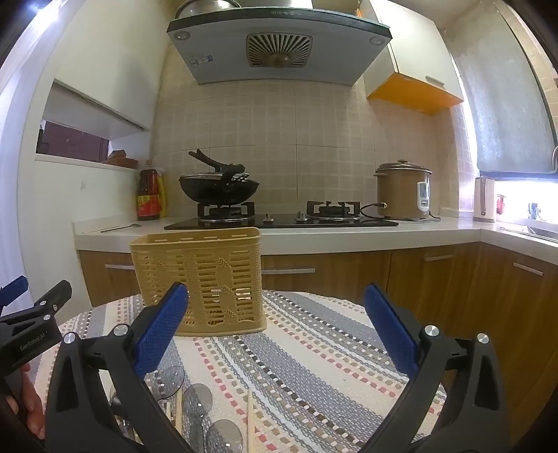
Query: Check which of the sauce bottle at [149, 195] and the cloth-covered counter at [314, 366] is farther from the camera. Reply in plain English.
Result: The sauce bottle, it's more distant.
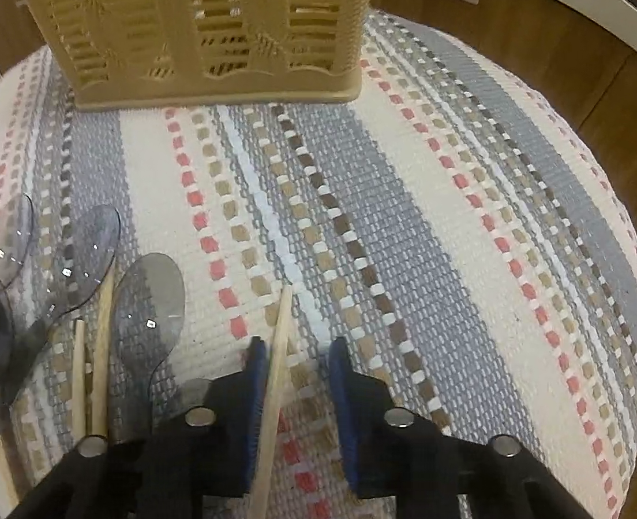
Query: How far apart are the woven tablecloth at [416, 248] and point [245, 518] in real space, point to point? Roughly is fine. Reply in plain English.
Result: Somewhere around 130 millimeters.
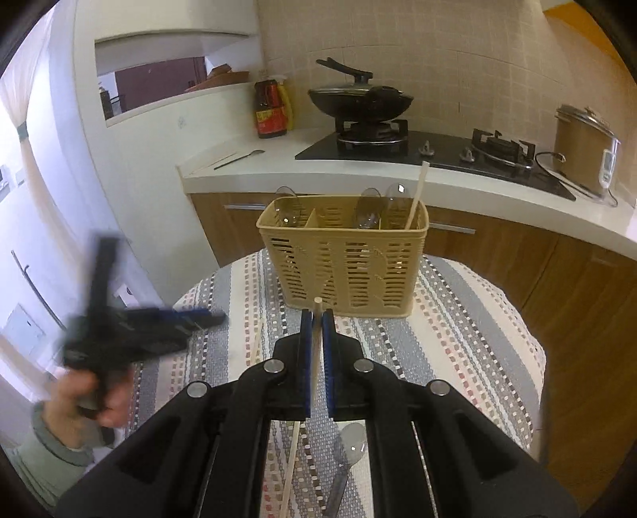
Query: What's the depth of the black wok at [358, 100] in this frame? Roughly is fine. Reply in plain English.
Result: Around 495 millimeters.
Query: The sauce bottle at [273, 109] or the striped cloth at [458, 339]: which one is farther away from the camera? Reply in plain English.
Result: The sauce bottle lies farther out.
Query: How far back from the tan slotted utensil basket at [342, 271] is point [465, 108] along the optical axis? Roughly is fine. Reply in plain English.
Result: Just about 398 millimeters.
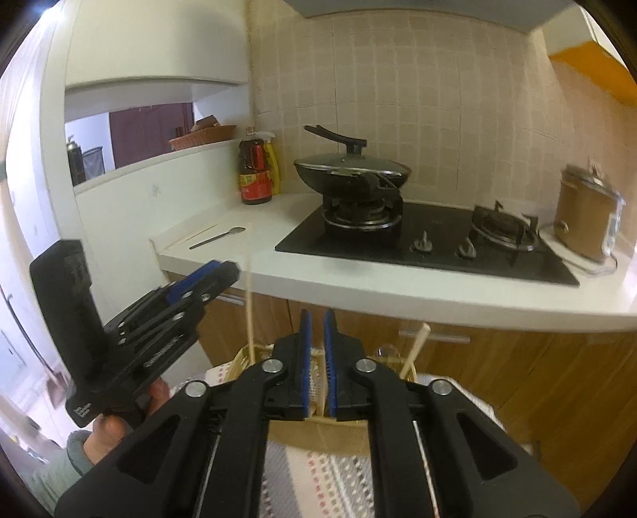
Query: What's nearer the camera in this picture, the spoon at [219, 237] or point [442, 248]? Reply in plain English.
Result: Closer: point [442, 248]
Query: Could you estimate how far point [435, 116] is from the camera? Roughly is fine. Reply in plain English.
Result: Close to 670 millimeters.
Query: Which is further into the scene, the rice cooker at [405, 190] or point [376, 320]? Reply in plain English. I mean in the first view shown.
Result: I think the rice cooker at [405, 190].
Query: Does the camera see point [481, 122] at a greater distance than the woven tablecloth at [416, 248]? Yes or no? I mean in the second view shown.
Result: Yes.
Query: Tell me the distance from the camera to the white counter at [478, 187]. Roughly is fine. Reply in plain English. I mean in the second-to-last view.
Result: Roughly 364 millimeters.
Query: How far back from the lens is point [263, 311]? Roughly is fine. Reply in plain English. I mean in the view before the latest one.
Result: Approximately 359 millimeters.
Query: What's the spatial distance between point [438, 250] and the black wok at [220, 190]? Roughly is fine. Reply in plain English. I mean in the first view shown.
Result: About 735 millimeters apart.
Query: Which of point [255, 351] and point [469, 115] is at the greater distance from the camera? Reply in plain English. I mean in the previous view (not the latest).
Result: Point [469, 115] is further away.
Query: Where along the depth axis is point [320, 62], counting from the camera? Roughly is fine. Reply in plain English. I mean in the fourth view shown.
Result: Close to 695 millimeters.
